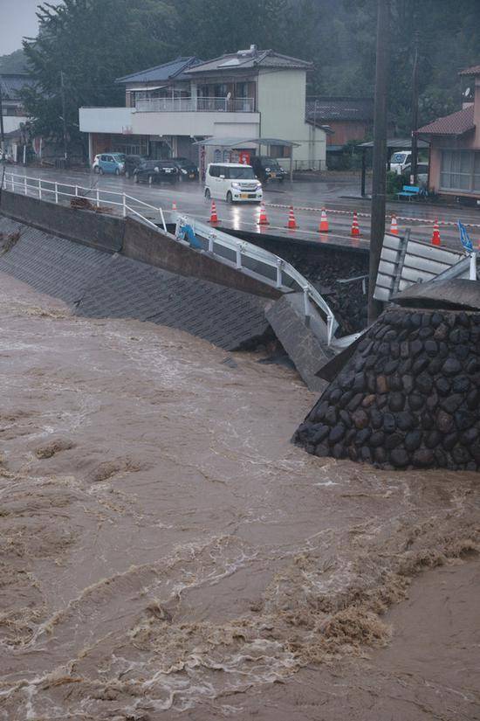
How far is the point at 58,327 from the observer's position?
22.0m

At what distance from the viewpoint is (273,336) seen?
18.7 metres

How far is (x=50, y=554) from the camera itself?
396 inches

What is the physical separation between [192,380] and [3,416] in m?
3.74

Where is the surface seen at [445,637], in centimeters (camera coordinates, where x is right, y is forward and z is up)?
(183, 835, -247)

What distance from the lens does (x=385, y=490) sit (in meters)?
11.7

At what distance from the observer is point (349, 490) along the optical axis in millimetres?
11734

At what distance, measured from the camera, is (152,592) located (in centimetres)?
921

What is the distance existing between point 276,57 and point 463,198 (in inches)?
844

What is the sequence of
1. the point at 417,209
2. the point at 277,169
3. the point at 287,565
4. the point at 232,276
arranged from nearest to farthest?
the point at 287,565 → the point at 232,276 → the point at 417,209 → the point at 277,169

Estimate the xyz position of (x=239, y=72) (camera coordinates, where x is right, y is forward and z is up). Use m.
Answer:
(-0.02, 50.56, 15.56)

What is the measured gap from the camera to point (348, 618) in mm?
8586

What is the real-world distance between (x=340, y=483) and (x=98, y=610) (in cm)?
412

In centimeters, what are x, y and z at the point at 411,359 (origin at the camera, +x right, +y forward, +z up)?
(226, 1232, 1)

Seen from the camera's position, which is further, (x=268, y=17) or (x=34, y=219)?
(x=268, y=17)

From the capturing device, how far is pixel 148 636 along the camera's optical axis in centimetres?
837

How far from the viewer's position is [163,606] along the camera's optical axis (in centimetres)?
890

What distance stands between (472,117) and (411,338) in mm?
23922

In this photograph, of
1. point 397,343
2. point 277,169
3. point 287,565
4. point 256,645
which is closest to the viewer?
point 256,645

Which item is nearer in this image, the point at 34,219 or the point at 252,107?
the point at 34,219

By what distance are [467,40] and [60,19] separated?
1237 inches

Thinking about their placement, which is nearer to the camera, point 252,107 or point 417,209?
point 417,209

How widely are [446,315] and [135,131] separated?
1888 inches
